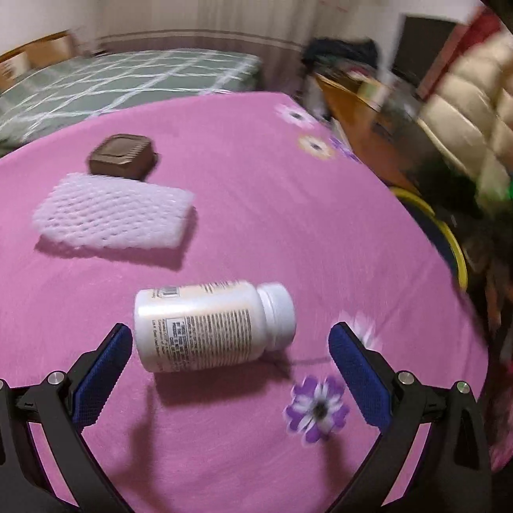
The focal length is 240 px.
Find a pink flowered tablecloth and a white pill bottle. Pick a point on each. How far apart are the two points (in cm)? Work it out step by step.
Pink flowered tablecloth: at (269, 205), depth ≈ 23.0 cm
White pill bottle: at (210, 326), depth ≈ 11.8 cm
Gap in the image plane ≈ 9.9 cm
Depth gap = 23.0 - 11.8 = 11.2 cm
Distance = √(gap in the image plane² + depth gap²) = √(9.9² + 11.2²) = 14.9 cm
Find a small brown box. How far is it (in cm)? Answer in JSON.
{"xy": [123, 155], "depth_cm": 21.4}
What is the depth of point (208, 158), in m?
0.262
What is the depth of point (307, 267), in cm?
19.6
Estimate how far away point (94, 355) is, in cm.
8.0
